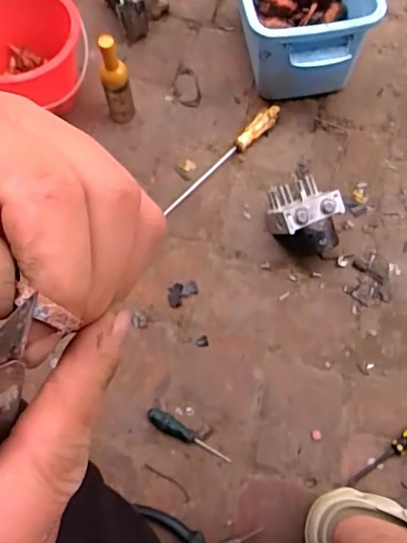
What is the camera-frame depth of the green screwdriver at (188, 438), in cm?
73.5
